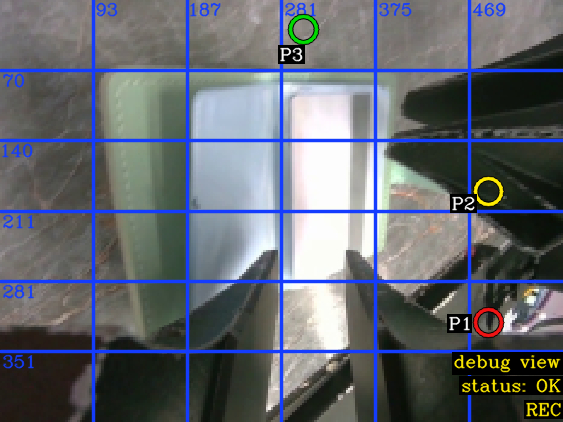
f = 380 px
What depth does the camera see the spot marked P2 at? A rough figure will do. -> about 16 centimeters
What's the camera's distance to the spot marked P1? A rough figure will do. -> about 36 centimeters
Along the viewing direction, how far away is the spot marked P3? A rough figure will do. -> about 16 centimeters
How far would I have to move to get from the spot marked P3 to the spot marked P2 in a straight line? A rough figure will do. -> about 11 centimeters
